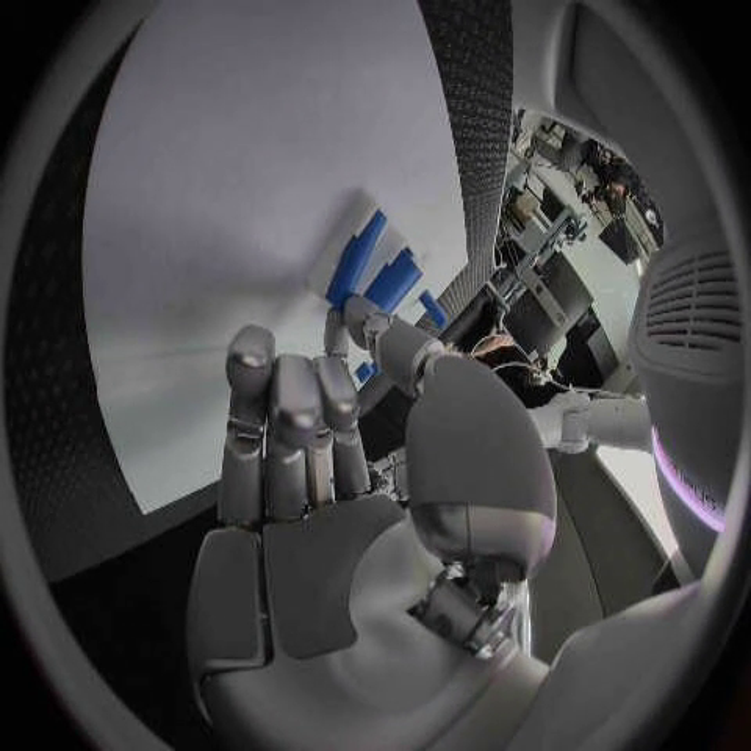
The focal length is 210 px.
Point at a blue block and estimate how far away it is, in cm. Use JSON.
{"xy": [398, 277], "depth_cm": 13.7}
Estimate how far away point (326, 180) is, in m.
0.081
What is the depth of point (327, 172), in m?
0.078
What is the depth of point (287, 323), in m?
0.136
